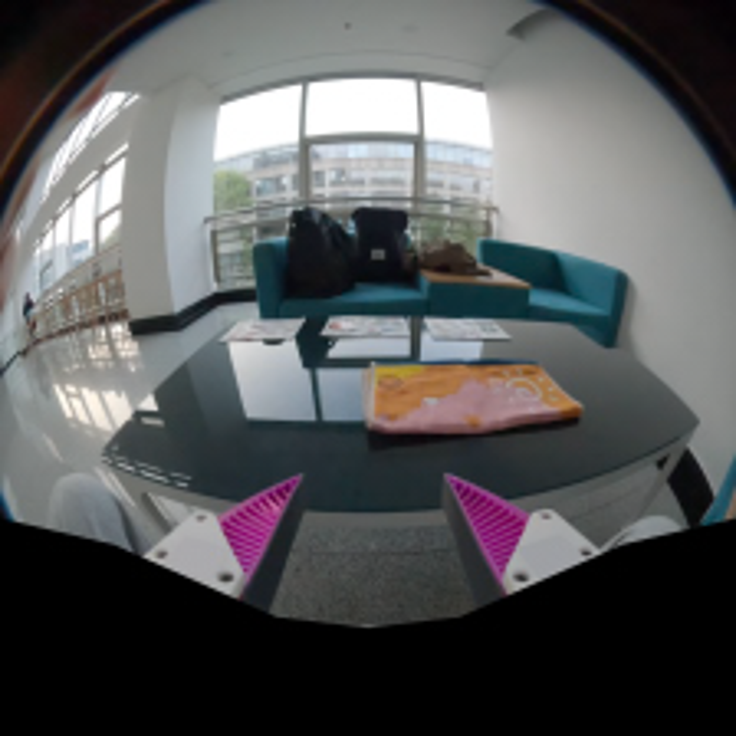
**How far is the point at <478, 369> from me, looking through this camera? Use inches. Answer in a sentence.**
I'd say 20.1 in.

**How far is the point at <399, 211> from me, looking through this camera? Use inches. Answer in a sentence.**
I'd say 57.4 in.

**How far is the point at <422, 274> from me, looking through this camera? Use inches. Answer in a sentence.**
I'd say 47.8 in.

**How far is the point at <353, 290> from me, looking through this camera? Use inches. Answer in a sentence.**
I'd say 50.5 in.

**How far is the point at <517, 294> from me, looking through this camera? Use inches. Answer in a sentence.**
I'd say 42.6 in.

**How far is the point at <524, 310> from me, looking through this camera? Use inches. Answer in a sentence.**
I'd say 43.7 in.

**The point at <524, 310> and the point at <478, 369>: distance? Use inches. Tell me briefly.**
approx 31.7 in

